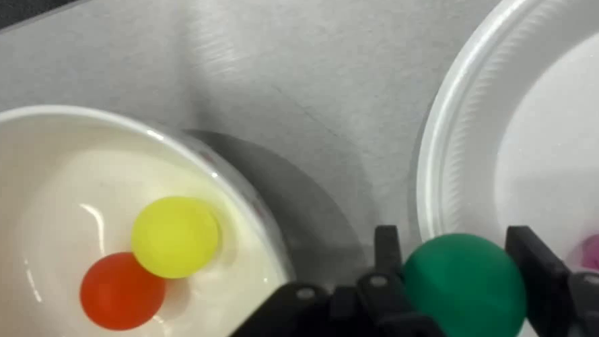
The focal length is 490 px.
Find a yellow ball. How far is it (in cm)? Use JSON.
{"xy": [174, 237], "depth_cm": 23.6}
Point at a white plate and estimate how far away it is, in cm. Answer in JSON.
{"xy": [458, 152], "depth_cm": 23.1}
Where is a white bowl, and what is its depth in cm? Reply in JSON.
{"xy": [1, 219], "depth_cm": 24.3}
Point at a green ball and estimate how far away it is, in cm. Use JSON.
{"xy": [464, 296], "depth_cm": 14.3}
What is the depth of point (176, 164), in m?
0.241
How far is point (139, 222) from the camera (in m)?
0.239
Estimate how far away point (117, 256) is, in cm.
25.5
